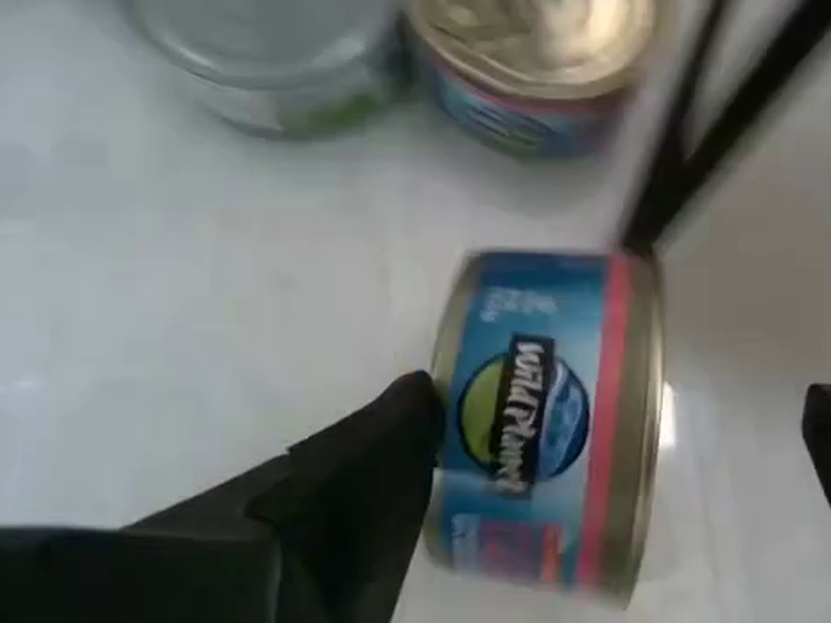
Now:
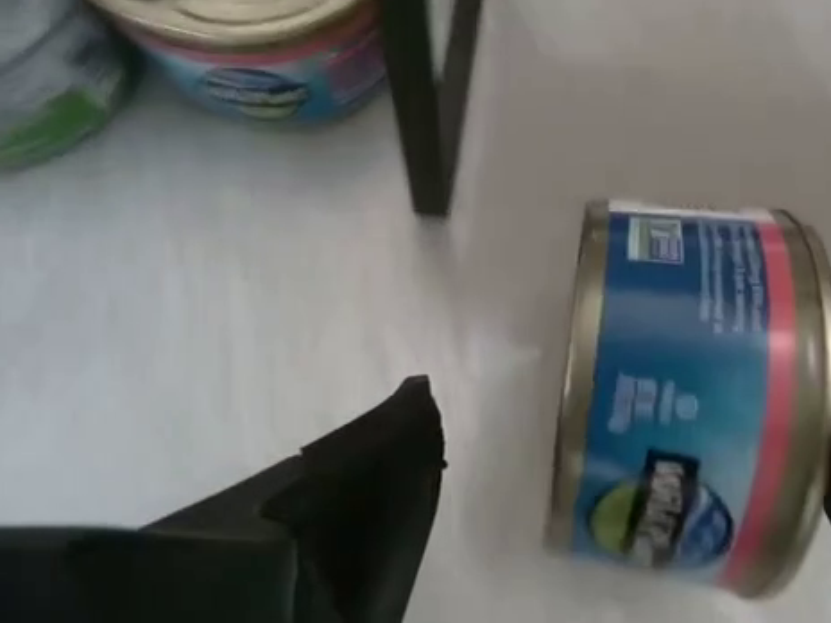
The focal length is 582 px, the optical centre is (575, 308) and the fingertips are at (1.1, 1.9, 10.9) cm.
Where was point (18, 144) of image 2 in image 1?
[313, 120]
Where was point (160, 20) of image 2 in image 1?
[459, 57]
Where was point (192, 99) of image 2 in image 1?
[449, 112]
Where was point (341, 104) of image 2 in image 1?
[578, 151]
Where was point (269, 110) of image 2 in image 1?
[518, 143]
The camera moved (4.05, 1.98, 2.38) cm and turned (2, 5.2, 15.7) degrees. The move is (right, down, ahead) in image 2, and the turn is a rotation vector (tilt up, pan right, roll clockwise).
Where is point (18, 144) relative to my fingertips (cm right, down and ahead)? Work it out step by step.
Same point in image 1: (313, 120)
Lens distortion: small
Corrected for the turn = (313, 120) rotated by (-2, -5.2, -15.7) degrees = (209, 221)
Shift in x = 209 - 18 = 191 px
Pixels from centre = 209 - 575 = -366 px
Depth = (focal length * move right - pixels from centre * move ahead) / shift = (582 * 4.05 - (-366) * 2.38) / 191 = (2357.1 - (-871.08)) / 191 = 3228.18 / 191 = 16.9 cm
Right of the camera ≈ -16.4 cm
Down from the camera ≈ -4.8 cm
Offset = (right, down, depth) - fingertips = (-16.4, -4.8, 16.9) - (1.1, 1.9, 10.9) = (-17.5, -6.7, 6.0) cm
If I closed now, would that point be between the fingertips? no
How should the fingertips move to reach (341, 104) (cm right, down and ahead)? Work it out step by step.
Same point in image 1: (578, 151)
Lens distortion: small
Corrected for the turn = (578, 151) rotated by (-2, -5.2, -15.7) degrees = (486, 184)
Shift in x = 486 - 341 = 145 px
Pixels from centre = 486 - 575 = -89 px
Depth = (focal length * move right - pixels from centre * move ahead) / shift = (582 * 4.05 - (-89) * 2.38) / 145 = (2357.1 - (-211.82)) / 145 = 2568.92 / 145 = 17.7 cm
Right of the camera = (x - centre x) * depth / focal length = (341 - 575) * 17.7 / 582 = -7.1 cm
Down from the camera = (y - centre y) * depth / focal length = (104 - 308) * 17.7 / 582 = -6.2 cm
Offset = (right, down, depth) - fingertips = (-7.1, -6.2, 17.7) - (1.1, 1.9, 10.9) = (-8.2, -8.1, 6.8) cm
If I closed now, would that point be between the fingertips? no
